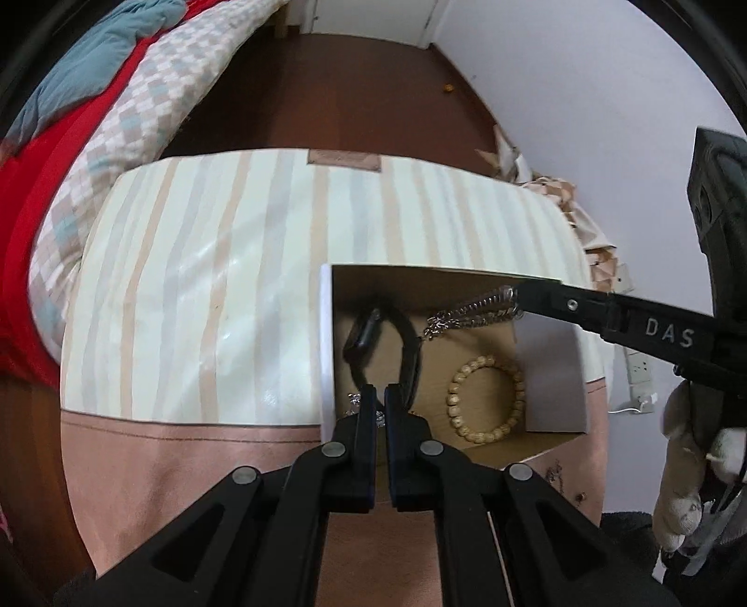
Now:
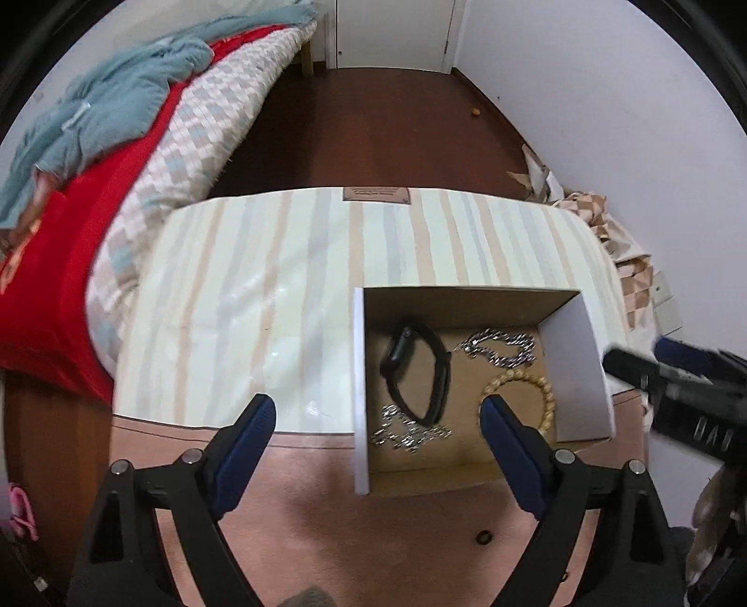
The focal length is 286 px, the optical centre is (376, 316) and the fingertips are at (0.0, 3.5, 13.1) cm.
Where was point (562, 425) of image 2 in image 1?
[532, 415]
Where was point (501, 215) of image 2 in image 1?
[475, 193]
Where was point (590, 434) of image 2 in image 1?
[561, 426]
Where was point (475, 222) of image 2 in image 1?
[449, 197]
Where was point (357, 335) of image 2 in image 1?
[324, 316]
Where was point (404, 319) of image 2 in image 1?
[369, 298]
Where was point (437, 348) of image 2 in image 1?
[406, 332]
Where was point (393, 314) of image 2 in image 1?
[357, 292]
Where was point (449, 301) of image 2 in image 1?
[420, 282]
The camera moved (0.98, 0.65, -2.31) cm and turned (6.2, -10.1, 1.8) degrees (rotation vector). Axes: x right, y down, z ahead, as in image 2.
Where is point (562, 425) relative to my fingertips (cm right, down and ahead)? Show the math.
Same point in image 1: (532, 415)
Lens distortion: too large to triangulate
Depth: about 19.4 cm
Right of the camera: about 15.9 cm
Down from the camera: about 9.2 cm
Offset = (right, down, depth) - fingertips = (15.9, 9.2, 19.4) - (0.0, 3.5, 13.1) = (15.9, 5.7, 6.3) cm
Between the fingers? no
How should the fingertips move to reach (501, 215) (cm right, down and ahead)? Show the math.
Same point in image 1: (475, 193)
Lens distortion: too large to triangulate
Depth: about 29.5 cm
Right of the camera: about 14.5 cm
Down from the camera: about -11.8 cm
Offset = (right, down, depth) - fingertips = (14.5, -11.8, 29.5) - (0.0, 3.5, 13.1) = (14.5, -15.3, 16.4) cm
Between the fingers? no
